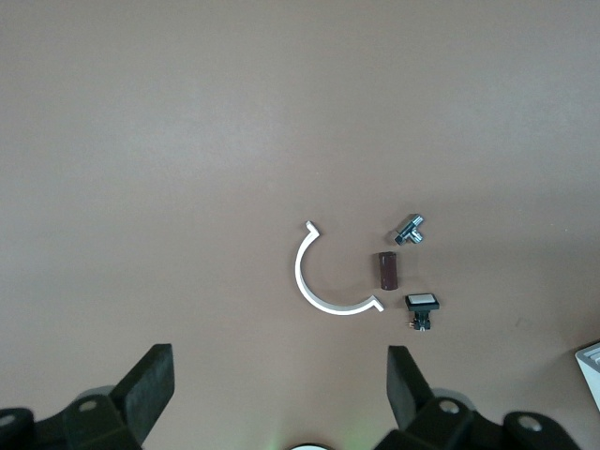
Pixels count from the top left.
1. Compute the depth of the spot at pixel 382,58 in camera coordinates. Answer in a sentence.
As far as I can tell, the spot at pixel 382,58 is 57.4 centimeters from the camera.
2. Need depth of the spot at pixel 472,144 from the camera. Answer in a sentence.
Looking through the camera, the spot at pixel 472,144 is about 58.9 centimeters away.
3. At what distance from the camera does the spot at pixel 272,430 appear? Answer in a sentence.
From the viewpoint of this photo, the spot at pixel 272,430 is 70.5 centimeters away.
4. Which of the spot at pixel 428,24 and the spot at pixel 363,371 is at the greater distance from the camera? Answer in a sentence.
Comparing the spot at pixel 428,24 with the spot at pixel 363,371, the object at greater depth is the spot at pixel 363,371.
